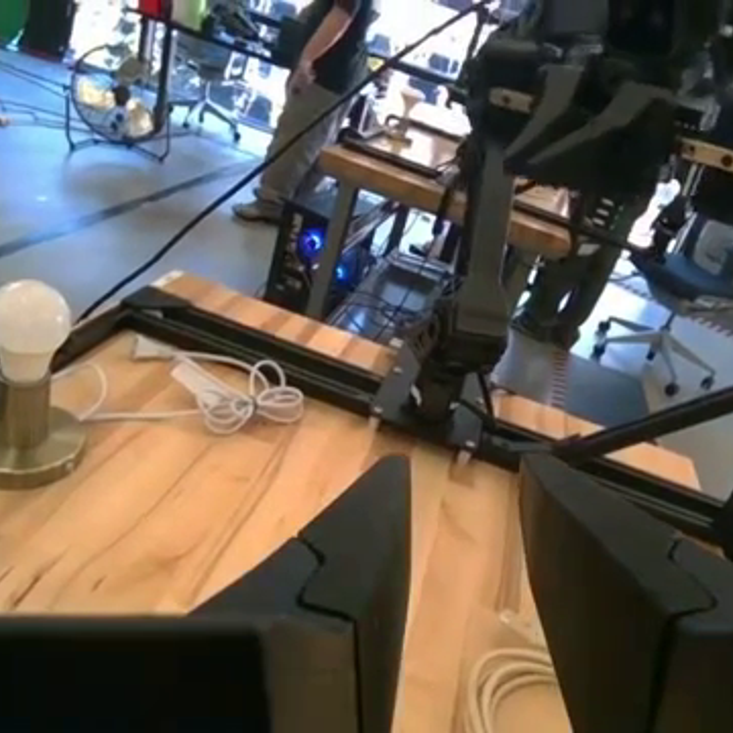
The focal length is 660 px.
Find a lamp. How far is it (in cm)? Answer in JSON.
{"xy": [19, 436], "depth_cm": 52.5}
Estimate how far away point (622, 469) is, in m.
0.776
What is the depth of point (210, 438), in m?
0.637
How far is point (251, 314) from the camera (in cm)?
86.6
